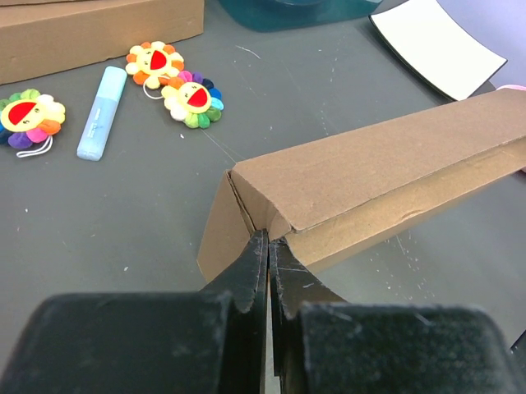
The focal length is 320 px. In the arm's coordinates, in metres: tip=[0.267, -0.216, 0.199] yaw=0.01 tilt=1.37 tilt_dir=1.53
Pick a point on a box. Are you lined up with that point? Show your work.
Box: at (337, 194)
Going straight down, the gripper lands at: (269, 238)
Offset right in the image ≈ 0.026 m
Offset up in the image ≈ 0.017 m
Image right, in the arm's axes = (cos(yaw), sin(yaw)) = (cos(0.01), sin(0.01)) = (1.000, 0.010)
Image up, in the arm's axes = (-sin(yaw), cos(yaw)) = (-0.010, 1.000)
Move = offset right * image right + offset up * image up = 0.026 * (1.000, 0.010) + 0.017 * (-0.010, 1.000) = (0.026, 0.017) m
Target = tip + move = (0.267, -0.216) + (0.026, 0.017) = (0.293, -0.199) m
Length of the move = sqrt(0.026^2 + 0.017^2) = 0.031 m
Lined up (within 0.02 m)? 0.031 >= 0.02, so no
